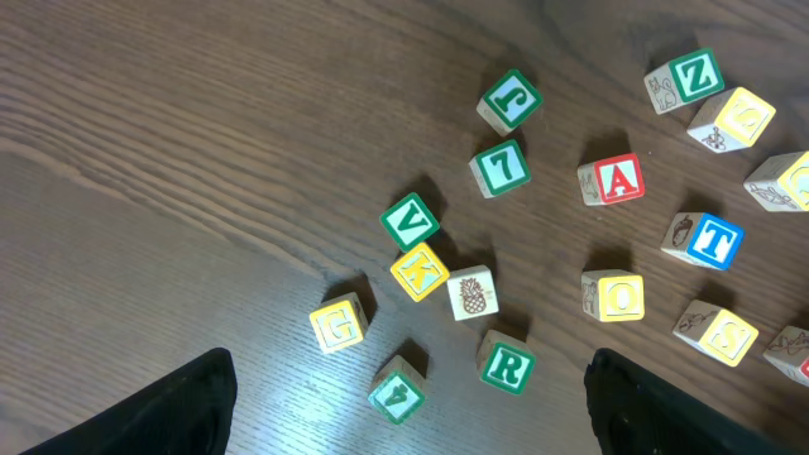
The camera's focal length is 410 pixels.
Prompt: To increase the gap between the yellow cube at (420, 272) and the block at (712, 329) by moving only the yellow cube at (420, 272), do I sweep it left or right in the image? Answer in JSON.
Response: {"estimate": "left"}

Prompt: In pixel coordinates, is x of the red-edged cube at (611, 177) minus x of the pineapple drawing at (473, 297) negative or positive? Answer in JSON.
Response: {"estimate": "positive"}

Prompt: If a robot mixed up left and right and fetched what it thought was the right one of the pineapple drawing at (473, 297) and the red-edged cube at (611, 177) in this image, which would it bring, the pineapple drawing at (473, 297) or the red-edged cube at (611, 177)? Answer in JSON.
Response: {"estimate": "the pineapple drawing"}

Prompt: Left or right: which direction should I push the block at (712, 329) to widen its gap from the photo's centre line? Answer in JSON.
Response: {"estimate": "right"}

